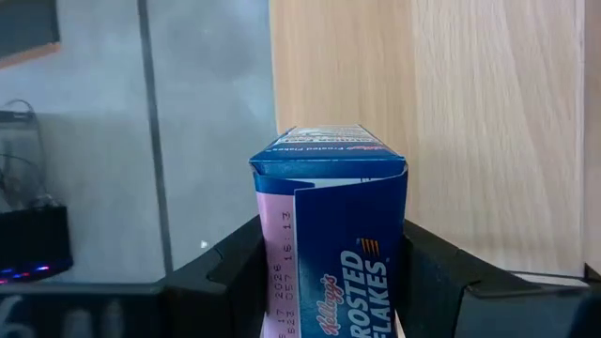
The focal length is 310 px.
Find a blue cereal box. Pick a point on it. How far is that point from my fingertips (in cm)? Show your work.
Where the fingertips would meet: pixel (330, 224), depth ~ 11.0 cm
Blue cereal box: pixel (331, 175), depth ~ 7.2 cm
Forward = object depth - fingertip depth = 7.2 - 11.0 = -3.8 cm
Right of the fingertips ~ -0.3 cm
Down from the fingertips ~ -1.8 cm
Distance = sqrt(forward**2 + right**2 + down**2) = sqrt((-3.8)**2 + (-0.3)**2 + (-1.8)**2) = 4.2 cm
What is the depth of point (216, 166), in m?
1.555
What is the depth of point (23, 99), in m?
2.246
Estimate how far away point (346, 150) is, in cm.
8.1
